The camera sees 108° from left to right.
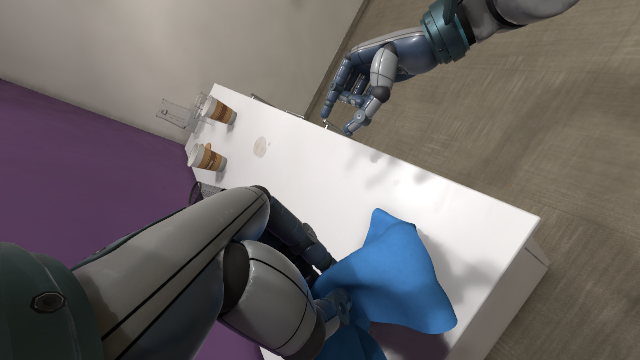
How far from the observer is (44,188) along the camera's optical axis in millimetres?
582

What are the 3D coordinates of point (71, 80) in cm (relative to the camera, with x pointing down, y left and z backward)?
(-50.5, 126.2, -118.5)

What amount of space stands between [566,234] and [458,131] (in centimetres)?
55.5

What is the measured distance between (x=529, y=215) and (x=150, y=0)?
69.87 inches

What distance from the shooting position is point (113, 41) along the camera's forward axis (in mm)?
1210

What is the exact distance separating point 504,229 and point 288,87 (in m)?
1.797

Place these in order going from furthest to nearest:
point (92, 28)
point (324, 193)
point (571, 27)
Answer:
point (92, 28)
point (571, 27)
point (324, 193)

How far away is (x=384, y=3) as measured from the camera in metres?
1.775

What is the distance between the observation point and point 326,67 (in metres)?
1.921

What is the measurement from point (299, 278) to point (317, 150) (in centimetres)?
44.3

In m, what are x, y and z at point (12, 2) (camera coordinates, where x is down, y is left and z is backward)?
(-0.764, 1.323, -1.003)

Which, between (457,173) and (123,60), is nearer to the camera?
(457,173)

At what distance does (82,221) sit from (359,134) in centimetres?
136.1

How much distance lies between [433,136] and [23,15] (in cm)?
196.2

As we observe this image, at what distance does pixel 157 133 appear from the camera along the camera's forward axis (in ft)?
4.824

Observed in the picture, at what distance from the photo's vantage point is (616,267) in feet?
2.228

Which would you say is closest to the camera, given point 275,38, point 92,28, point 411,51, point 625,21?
point 411,51

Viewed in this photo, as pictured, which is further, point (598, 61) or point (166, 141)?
point (166, 141)

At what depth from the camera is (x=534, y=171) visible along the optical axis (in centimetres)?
87.1

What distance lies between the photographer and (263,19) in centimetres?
153.9

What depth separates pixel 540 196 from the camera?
0.839 m

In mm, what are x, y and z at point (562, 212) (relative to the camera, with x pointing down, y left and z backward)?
(110, -820, -789)
